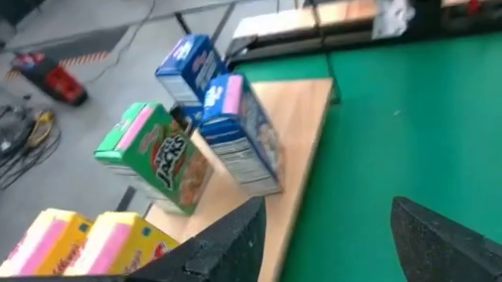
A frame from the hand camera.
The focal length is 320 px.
> After turning this image 90 degrees to the right, is the green box located at column 148, row 151 in the bottom or top half? Return JSON.
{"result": "top"}
> Which of the image's two halves, right or left, should you print if you want the part of the yellow cereal box located at column 125, row 243 out of the print? Return JSON.
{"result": "right"}
